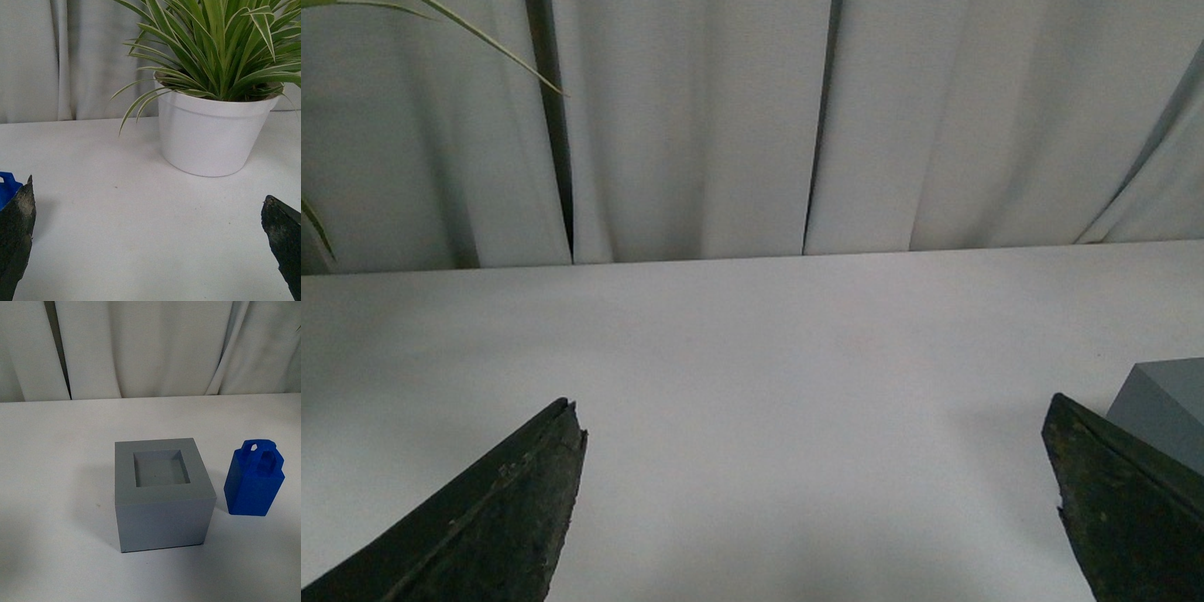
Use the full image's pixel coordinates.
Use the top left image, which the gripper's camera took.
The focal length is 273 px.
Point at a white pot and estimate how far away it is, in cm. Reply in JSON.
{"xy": [211, 130], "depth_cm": 35.8}
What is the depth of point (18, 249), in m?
0.086
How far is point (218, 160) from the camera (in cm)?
39.1
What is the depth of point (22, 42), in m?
0.457
